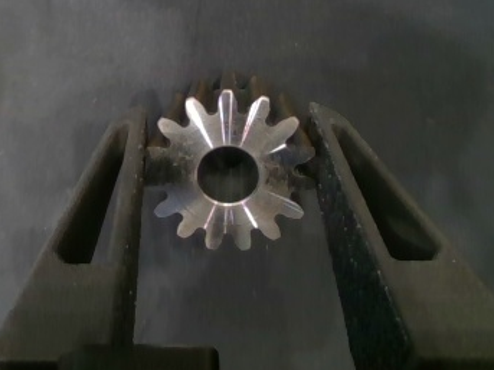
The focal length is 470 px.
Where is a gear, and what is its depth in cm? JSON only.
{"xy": [228, 157], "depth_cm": 12.0}
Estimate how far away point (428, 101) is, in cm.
13.0
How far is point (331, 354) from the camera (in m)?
0.169
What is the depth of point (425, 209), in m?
0.143
